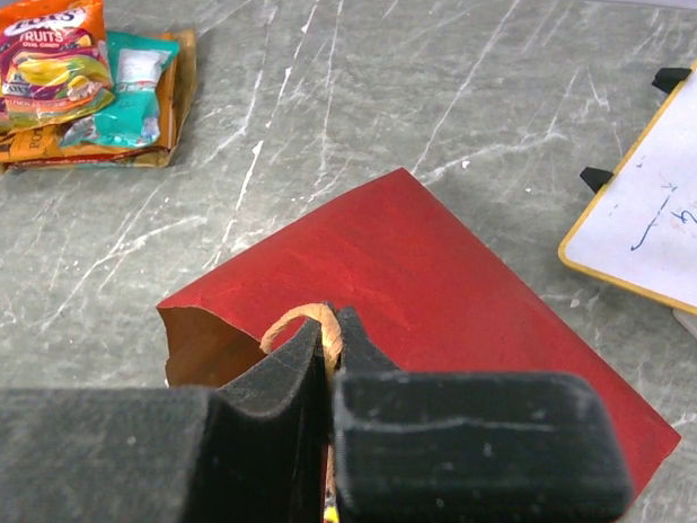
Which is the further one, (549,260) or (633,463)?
(549,260)

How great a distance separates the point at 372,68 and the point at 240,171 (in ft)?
0.717

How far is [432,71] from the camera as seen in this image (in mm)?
557

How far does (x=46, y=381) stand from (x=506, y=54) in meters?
0.694

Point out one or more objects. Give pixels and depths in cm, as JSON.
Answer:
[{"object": "wood-framed whiteboard", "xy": [661, 206], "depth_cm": 40.6}]

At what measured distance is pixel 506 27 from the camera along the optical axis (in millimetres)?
555

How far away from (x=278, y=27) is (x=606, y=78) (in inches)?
17.10

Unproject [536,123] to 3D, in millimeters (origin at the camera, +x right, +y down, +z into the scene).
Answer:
(220, -162, 512)

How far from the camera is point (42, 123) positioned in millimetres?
525

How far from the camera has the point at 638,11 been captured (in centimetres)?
52.8

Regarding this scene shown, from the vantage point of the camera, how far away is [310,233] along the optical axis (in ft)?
1.096

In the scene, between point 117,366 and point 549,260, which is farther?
point 117,366

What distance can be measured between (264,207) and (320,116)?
14.0 centimetres

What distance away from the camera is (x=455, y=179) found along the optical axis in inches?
20.13

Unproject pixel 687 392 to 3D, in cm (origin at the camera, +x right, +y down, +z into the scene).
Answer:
(31.9, 12.4, 41.0)

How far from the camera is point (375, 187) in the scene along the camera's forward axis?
0.397 meters

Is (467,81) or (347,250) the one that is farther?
(467,81)

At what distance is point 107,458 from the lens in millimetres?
34
